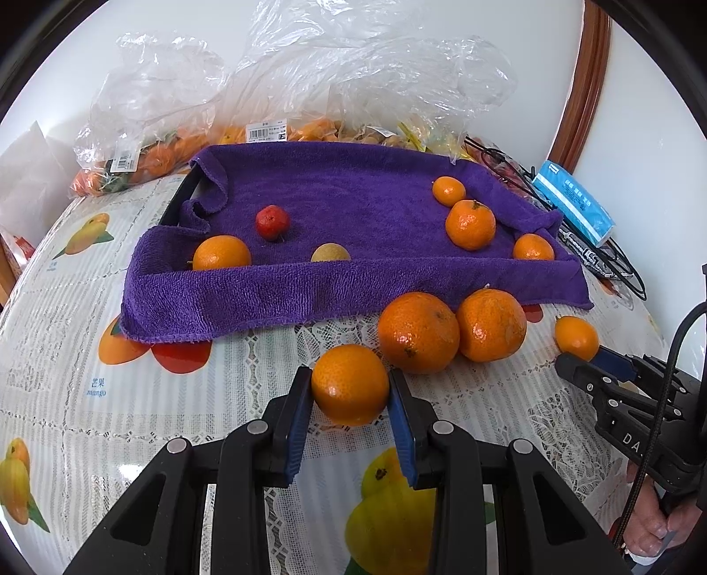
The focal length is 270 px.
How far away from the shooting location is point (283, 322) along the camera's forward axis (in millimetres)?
132

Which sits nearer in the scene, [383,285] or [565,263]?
[383,285]

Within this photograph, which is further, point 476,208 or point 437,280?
point 476,208

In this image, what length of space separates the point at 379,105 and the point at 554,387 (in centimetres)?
36.0

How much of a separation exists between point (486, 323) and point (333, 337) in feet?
0.265

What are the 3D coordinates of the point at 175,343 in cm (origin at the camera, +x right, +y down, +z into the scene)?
(-9.4, 2.0, 12.5)

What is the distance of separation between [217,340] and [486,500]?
16.1 cm

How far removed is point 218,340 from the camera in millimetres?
132

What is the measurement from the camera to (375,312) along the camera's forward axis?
147 mm

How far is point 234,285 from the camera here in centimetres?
11.4

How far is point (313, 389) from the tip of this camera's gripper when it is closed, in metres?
0.031

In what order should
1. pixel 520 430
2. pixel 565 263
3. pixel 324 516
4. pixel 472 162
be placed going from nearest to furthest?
1. pixel 324 516
2. pixel 520 430
3. pixel 565 263
4. pixel 472 162

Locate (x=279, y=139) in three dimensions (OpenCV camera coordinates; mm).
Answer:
(-87, -211, 289)

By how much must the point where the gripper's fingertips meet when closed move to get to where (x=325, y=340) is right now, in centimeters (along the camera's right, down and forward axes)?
(-1.2, -1.7, 1.3)

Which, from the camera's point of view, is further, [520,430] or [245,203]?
[245,203]

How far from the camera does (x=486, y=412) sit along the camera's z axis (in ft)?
0.413

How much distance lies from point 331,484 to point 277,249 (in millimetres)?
145

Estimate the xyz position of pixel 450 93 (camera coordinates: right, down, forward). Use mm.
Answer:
(105, -219, 200)

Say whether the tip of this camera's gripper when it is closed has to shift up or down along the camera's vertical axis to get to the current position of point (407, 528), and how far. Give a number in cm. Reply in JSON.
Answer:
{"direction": "down", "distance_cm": 5.9}

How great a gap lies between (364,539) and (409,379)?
0.271 ft

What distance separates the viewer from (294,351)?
5.36 inches

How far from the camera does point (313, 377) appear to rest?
104 mm

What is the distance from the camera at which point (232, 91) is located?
7.53 inches

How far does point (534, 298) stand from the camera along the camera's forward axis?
181mm

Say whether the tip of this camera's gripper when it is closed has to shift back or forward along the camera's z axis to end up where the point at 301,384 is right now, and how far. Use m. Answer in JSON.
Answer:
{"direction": "back", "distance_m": 0.031}

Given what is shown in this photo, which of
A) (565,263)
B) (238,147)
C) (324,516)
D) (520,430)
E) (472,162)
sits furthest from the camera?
(472,162)

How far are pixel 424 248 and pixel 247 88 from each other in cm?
25.0
